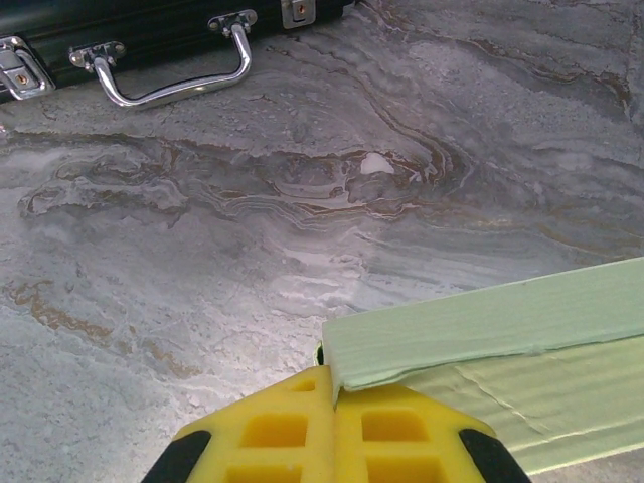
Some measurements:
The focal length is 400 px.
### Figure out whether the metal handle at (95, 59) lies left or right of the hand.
Left.

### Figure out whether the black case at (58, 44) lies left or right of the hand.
Left.

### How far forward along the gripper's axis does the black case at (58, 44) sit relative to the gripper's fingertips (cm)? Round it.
21 cm.

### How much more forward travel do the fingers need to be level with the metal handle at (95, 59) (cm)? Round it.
22 cm.

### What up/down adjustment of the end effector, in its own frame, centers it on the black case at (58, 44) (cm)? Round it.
Up: 8 cm.

